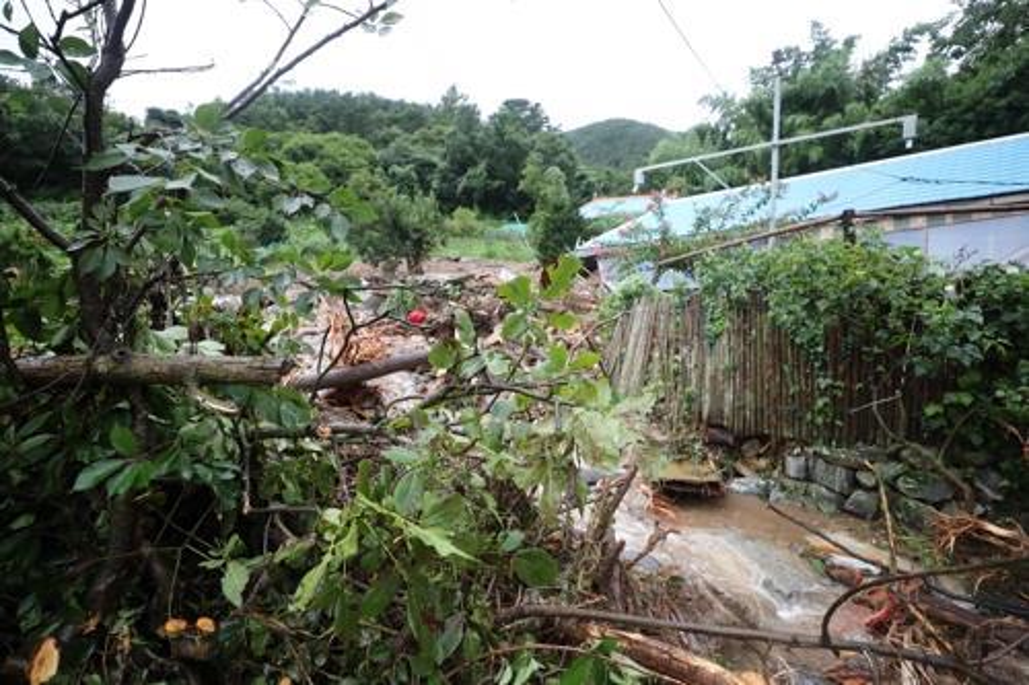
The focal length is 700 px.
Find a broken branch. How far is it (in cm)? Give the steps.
Pixel: (731, 634)
Endpoints: (505, 609), (986, 679)
Size in pixels = sqrt((986 - 505)^2 + (679 - 609)^2) = 486 px
Actual size ≈ 156.8 cm
Depth = focal length * actual size / size in pixels = 700 * 156.8 / 486 = 225.8 cm
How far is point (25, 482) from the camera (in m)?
2.45
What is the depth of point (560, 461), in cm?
232.9
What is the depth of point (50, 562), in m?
2.42
